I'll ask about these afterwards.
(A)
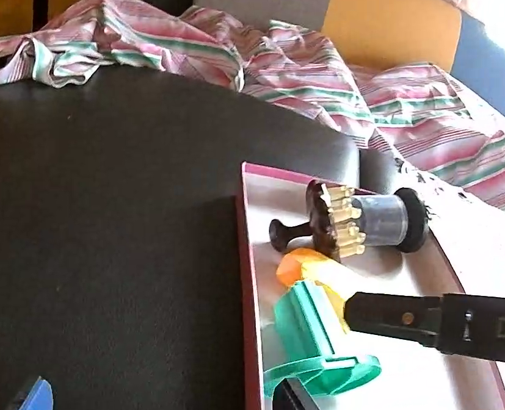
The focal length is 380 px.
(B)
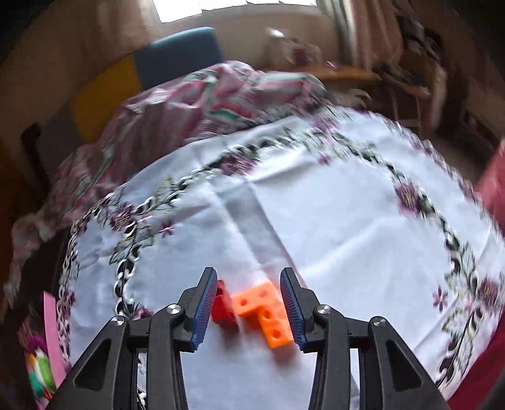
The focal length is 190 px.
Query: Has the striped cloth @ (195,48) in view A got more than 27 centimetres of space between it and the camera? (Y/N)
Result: Y.
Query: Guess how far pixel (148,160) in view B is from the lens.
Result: Depth: 47.2 centimetres.
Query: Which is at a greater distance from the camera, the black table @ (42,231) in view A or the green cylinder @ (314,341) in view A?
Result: The black table, I'd say.
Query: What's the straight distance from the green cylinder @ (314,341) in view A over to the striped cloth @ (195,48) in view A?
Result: Close to 61.6 centimetres.
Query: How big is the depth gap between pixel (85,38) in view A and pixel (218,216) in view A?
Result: Pixel (85,38) in view A sits 28.0 centimetres further back.
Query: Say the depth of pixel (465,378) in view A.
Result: That's 23.7 centimetres.
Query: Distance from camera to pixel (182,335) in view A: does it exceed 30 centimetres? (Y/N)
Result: N.
